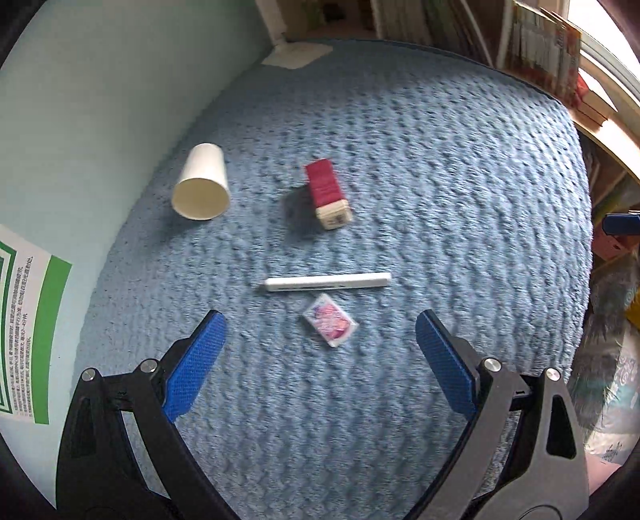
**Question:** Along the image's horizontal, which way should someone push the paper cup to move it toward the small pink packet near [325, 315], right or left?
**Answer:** right

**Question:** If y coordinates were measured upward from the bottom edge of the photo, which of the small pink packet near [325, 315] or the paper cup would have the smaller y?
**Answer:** the small pink packet

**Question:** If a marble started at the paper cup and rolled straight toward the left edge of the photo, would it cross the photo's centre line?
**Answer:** no

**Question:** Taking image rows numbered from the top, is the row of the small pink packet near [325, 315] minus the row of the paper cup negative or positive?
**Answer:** positive

